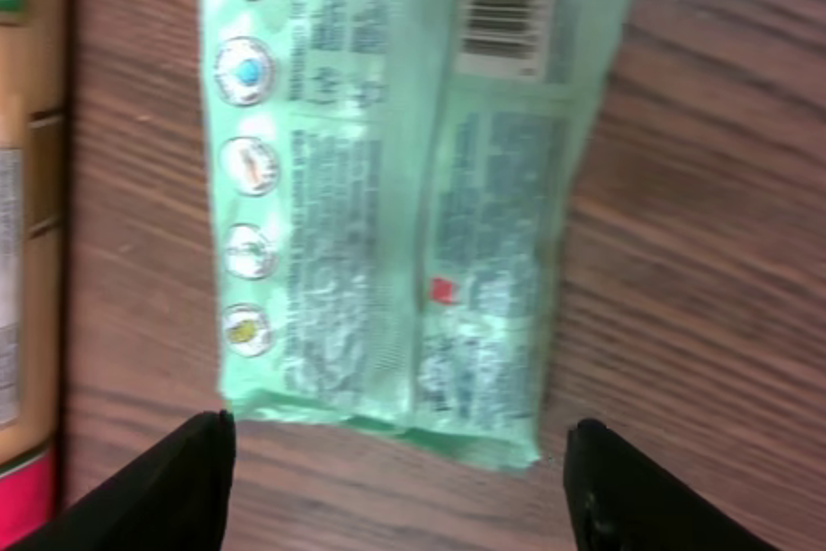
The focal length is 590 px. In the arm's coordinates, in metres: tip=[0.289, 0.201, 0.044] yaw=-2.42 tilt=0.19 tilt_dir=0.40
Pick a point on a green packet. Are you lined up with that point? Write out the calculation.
Green packet: pixel (389, 200)
Going straight down, the gripper lands at: (435, 311)
Error right in the image ~ -0.010 m
Error up in the image ~ 0.026 m
Image right, in the arm's axes = (cos(yaw), sin(yaw)) = (cos(-2.42), sin(-2.42)) = (-0.751, -0.661)
Image up, in the arm's axes = (-sin(yaw), cos(yaw)) = (0.661, -0.751)
Move = error right * image right + error up * image up = -0.010 * (-0.751, -0.661) + 0.026 * (0.661, -0.751) = (0.025, -0.013) m
New position = tip + move = (0.289, 0.201) + (0.025, -0.013) = (0.314, 0.188) m
Length of the move = sqrt(0.025**2 + (-0.013)**2) = 0.028 m
Lined up (within 0.02 m)? 0.028 >= 0.02, so no
